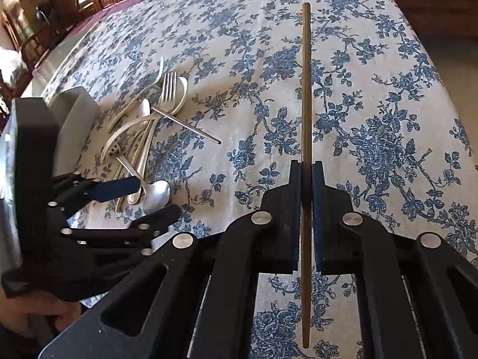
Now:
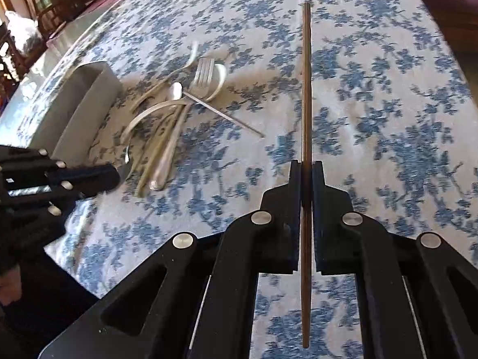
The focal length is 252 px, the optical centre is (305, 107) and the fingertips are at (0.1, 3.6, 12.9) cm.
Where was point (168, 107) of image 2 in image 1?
[139, 124]
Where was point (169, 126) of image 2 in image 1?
[142, 142]
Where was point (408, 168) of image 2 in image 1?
[370, 161]
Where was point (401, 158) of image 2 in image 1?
[362, 152]
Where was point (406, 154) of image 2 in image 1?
[368, 146]
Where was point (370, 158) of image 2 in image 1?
[330, 154]
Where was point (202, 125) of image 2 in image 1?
[170, 137]
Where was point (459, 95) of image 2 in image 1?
[426, 80]
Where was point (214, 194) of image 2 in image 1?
[183, 202]
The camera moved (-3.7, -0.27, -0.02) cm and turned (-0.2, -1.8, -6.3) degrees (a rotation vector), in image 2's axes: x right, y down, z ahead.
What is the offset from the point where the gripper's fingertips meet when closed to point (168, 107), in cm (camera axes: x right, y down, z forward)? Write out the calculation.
In image 1: (139, 124)
Lens distortion: too large to triangulate
Depth: about 30.1 cm
Right of the camera: about -18.4 cm
Down from the camera: about 0.0 cm
From the fingertips = (right, down, depth) - fingertips = (-18.4, 0.0, 30.1) - (0.1, 3.6, 12.9) = (-18.5, -3.6, 17.2) cm
Would closing now pinch that exact spot? no
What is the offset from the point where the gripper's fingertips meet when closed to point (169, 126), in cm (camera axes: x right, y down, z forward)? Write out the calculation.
In image 1: (142, 142)
Lens distortion: too large to triangulate
Depth: about 27.7 cm
Right of the camera: about -16.8 cm
Down from the camera: about 2.4 cm
From the fingertips = (right, down, depth) - fingertips = (-16.8, 2.4, 27.7) - (0.1, 3.6, 12.9) = (-16.9, -1.2, 14.8) cm
Would closing now pinch that exact spot? no
